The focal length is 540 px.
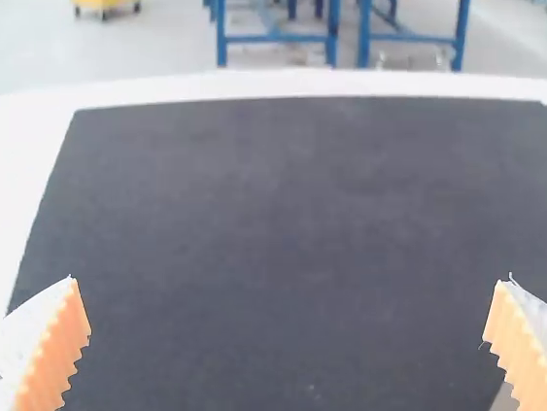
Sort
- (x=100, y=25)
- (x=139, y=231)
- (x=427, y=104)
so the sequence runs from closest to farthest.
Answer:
(x=139, y=231) → (x=427, y=104) → (x=100, y=25)

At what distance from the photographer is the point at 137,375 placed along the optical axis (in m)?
0.425

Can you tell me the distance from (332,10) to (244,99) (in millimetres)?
2453

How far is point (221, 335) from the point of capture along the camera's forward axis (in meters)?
0.471

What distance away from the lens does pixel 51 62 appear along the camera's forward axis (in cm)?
338.6

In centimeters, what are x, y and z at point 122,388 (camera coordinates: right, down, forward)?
(-12.8, 15.4, 41.2)

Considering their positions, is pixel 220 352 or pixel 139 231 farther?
pixel 139 231

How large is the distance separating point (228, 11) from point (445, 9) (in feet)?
7.020

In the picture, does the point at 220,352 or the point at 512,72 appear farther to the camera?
the point at 512,72

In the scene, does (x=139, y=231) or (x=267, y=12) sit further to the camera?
(x=267, y=12)

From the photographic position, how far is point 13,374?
0.089 metres

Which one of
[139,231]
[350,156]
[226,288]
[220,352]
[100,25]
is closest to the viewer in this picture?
[220,352]

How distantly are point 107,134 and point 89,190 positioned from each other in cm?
16.6

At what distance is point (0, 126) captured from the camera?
83.7cm

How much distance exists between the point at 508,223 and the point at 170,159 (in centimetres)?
46.3

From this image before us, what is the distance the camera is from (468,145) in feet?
2.658

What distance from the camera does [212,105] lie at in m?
0.897

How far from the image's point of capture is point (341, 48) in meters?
3.487

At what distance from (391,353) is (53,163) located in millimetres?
539

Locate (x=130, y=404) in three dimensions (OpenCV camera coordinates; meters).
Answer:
(-0.118, 0.163, 0.398)

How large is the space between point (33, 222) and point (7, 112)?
40.9 cm

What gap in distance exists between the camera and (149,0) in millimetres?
4899

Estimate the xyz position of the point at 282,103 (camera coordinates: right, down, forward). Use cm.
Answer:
(1.5, -17.5, 91.2)
